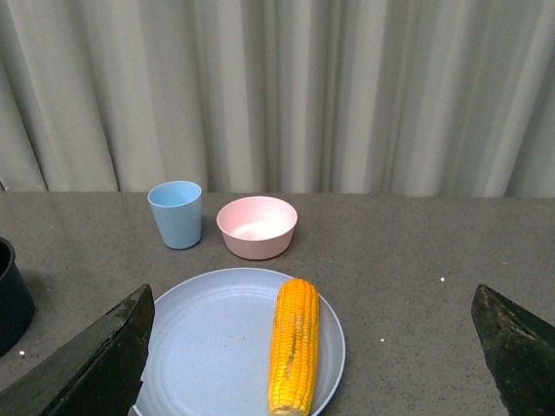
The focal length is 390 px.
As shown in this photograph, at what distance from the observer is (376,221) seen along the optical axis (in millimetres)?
666

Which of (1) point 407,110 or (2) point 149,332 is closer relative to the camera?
(2) point 149,332

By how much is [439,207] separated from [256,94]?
38.6 cm

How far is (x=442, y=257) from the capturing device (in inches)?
22.52

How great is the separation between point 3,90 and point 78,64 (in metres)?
0.152

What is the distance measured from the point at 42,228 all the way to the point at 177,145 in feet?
0.873

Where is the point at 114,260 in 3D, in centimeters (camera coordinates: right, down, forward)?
(-24.1, 7.8, 57.0)

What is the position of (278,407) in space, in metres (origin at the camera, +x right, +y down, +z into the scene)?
(0.001, 0.172, 0.332)

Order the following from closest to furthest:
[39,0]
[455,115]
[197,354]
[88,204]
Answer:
1. [197,354]
2. [39,0]
3. [455,115]
4. [88,204]

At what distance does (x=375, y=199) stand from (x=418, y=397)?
1.366 feet

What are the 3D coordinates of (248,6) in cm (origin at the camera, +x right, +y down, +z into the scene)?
(-4.5, -30.9, 59.0)

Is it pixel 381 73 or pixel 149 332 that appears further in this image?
pixel 381 73

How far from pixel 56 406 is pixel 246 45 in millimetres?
623

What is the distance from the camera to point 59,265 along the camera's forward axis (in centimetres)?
56.2

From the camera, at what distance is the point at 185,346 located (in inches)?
16.74

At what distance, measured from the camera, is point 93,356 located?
0.237 feet

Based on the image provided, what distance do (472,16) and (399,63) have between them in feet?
0.401

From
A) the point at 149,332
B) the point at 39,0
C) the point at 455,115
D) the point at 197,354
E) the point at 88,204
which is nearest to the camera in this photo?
the point at 149,332

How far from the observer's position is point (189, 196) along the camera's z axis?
1.993ft

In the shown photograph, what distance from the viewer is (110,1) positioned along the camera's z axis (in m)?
0.577

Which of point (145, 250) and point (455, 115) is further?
point (455, 115)

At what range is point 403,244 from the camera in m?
0.603

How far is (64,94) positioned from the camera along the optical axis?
64.1cm
